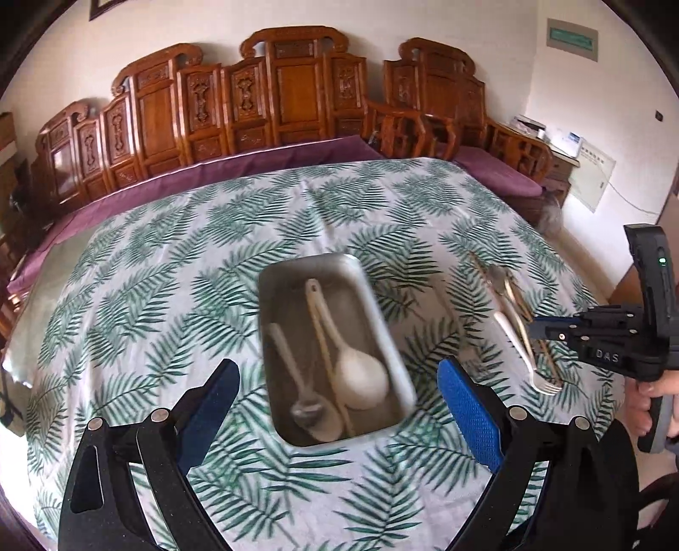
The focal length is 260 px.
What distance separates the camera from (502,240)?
444 mm

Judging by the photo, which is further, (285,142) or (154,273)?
(285,142)

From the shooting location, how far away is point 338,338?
0.941 feet

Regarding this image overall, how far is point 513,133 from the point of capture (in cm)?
101.9

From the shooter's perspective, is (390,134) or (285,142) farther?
(285,142)

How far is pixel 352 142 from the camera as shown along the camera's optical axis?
1.074 meters

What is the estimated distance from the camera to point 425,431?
224mm

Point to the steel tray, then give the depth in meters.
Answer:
(382, 335), 0.261 meters

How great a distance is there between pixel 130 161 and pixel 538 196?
2.036m

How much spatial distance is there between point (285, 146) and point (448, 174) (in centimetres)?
77.5

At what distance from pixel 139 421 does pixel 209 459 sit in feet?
0.342

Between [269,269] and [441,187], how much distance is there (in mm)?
493

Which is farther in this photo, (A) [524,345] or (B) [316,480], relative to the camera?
(A) [524,345]

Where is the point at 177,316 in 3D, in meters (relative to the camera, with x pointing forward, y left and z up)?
(0.308, 0.222, -0.038)

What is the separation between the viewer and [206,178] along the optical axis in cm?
86.5

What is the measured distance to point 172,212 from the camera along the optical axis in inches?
19.33

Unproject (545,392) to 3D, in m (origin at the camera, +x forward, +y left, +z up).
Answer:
(0.237, -0.266, -0.133)

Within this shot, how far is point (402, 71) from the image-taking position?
990 millimetres
